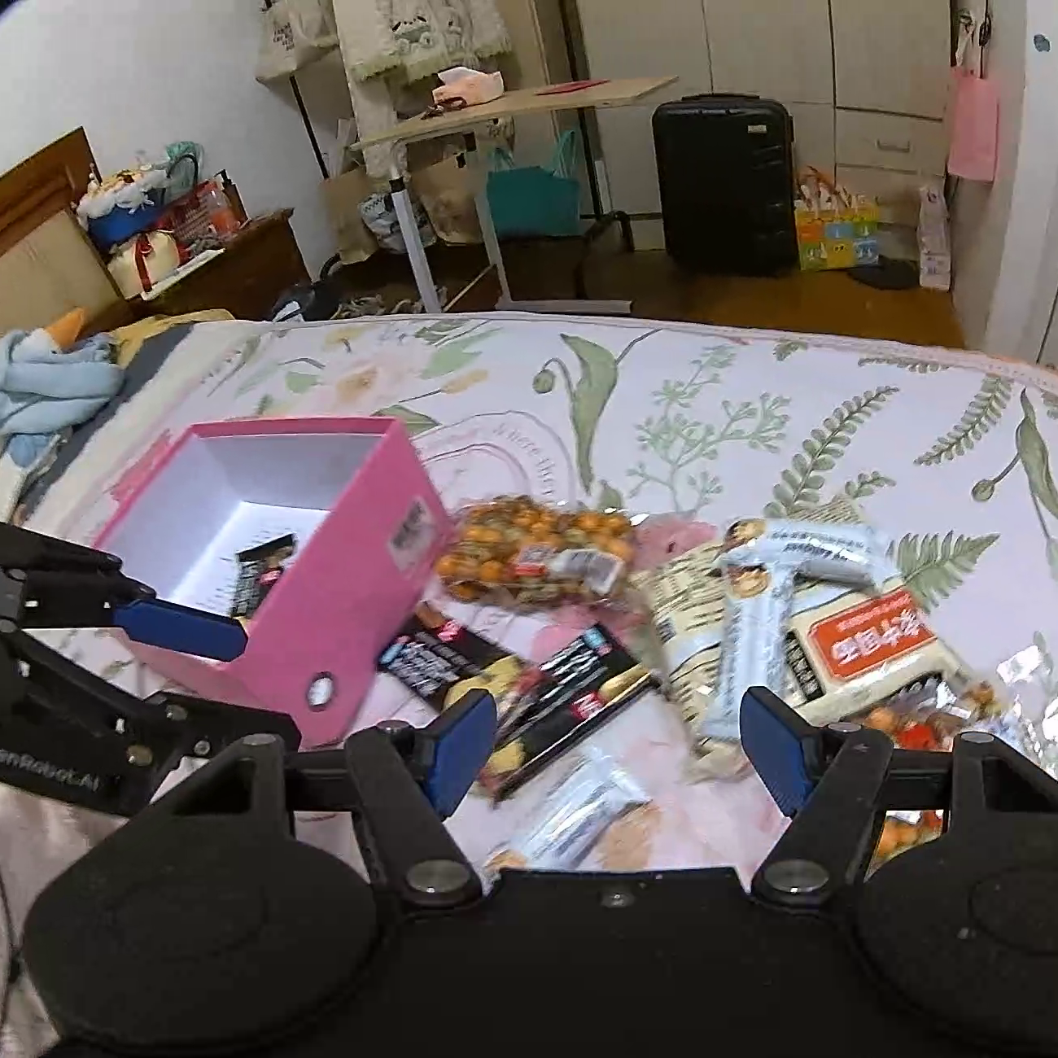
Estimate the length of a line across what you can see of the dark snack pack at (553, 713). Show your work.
Physical size: about 4.6 cm
Endpoints: (527, 679), (576, 743)
Size in pixels = sqrt((576 - 527)^2 + (743 - 679)^2) = 81 px
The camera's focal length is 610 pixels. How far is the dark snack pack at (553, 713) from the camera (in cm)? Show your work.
Depth = focal length * physical size / size in pixels = 610 * 4.6 / 81 = 34.6 cm
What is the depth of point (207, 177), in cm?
118.6
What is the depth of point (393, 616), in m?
0.396
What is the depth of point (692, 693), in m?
0.314
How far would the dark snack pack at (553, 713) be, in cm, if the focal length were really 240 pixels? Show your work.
Depth = focal length * physical size / size in pixels = 240 * 4.6 / 81 = 13.6 cm
